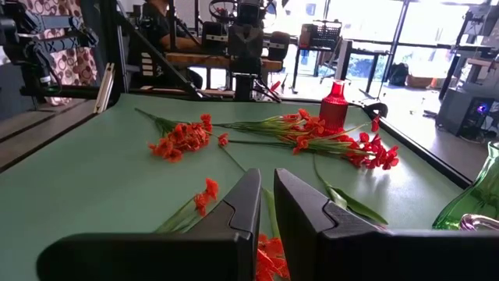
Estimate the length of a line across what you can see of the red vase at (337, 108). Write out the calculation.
Actual size ≈ 5.5 cm
Edge pixels: (321, 105), (347, 110)
Apparent size = sqrt((347 - 321)^2 + (110 - 105)^2) = 26 px
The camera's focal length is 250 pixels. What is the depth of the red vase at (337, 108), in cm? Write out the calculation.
Depth = focal length * actual size / apparent size = 250 * 5.5 / 26 = 52.9 cm
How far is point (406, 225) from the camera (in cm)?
33.4
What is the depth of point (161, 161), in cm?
44.4
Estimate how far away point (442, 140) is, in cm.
288.3
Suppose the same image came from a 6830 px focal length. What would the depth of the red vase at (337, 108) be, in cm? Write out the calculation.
Depth = focal length * actual size / apparent size = 6830 * 5.5 / 26 = 1444.8 cm
